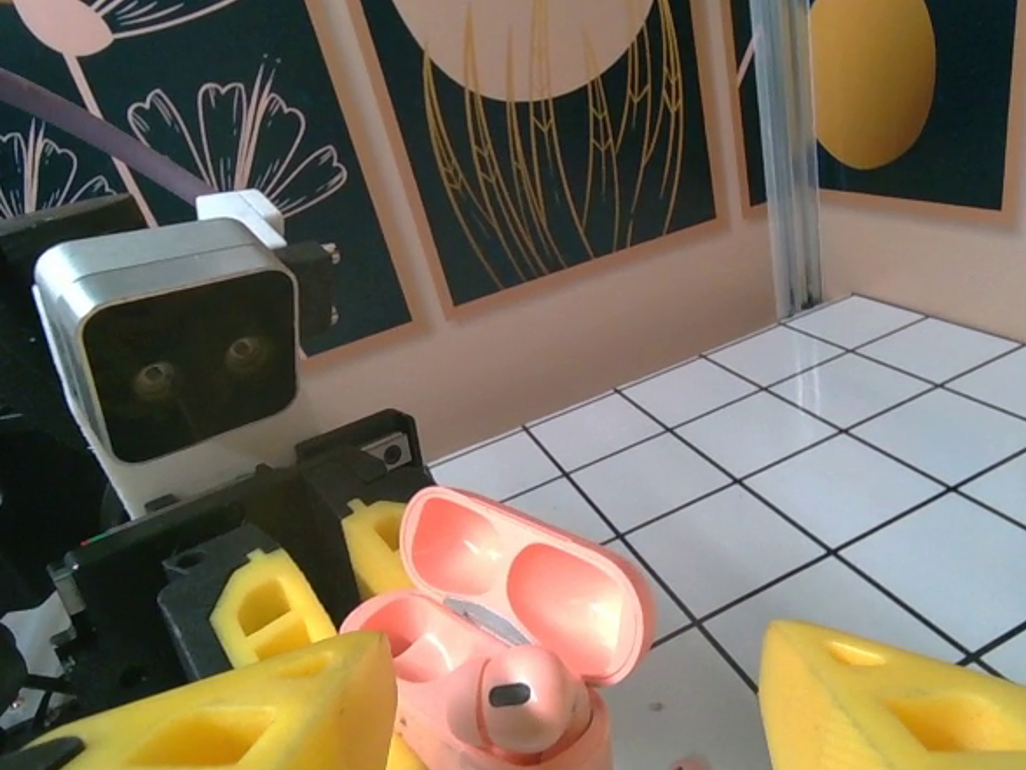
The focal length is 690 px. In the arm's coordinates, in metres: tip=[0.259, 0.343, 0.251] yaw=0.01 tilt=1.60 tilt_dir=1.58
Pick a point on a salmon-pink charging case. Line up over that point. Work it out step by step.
Salmon-pink charging case: pixel (501, 580)
Where the gripper would land: (599, 762)
Error right in the picture ≈ -0.014 m
Error up in the picture ≈ 0.030 m
Picture right, in the arm's axes = (cos(yaw), sin(yaw)) = (cos(0.01), sin(0.01)) = (1.000, 0.010)
Picture up, in the arm's axes = (-sin(yaw), cos(yaw)) = (-0.010, 1.000)
Move = error right · picture right + error up · picture up = -0.014 · (1.000, 0.010) + 0.030 · (-0.010, 1.000) = (-0.014, 0.030) m
Target = tip + move = (0.259, 0.343) + (-0.014, 0.030) = (0.245, 0.373) m
Distance to move = √((-0.014)² + 0.030²) = 0.033 m
Lined up before moving (within 0.02 m)? 0.033 ≥ 0.02, so no
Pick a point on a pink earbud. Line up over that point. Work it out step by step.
Pink earbud: pixel (517, 706)
Where the gripper would land: (599, 762)
Error right in the picture ≈ -0.010 m
Error up in the picture ≈ 0.003 m
Picture right, in the arm's axes = (cos(yaw), sin(yaw)) = (cos(0.01), sin(0.01)) = (1.000, 0.010)
Picture up, in the arm's axes = (-sin(yaw), cos(yaw)) = (-0.010, 1.000)
Move = error right · picture right + error up · picture up = -0.010 · (1.000, 0.010) + 0.003 · (-0.010, 1.000) = (-0.010, 0.003) m
Target = tip + move = (0.259, 0.343) + (-0.010, 0.003) = (0.249, 0.346) m
Distance to move = √((-0.010)² + 0.003²) = 0.010 m
Lined up before moving (within 0.02 m)? 0.010 < 0.02, so yes
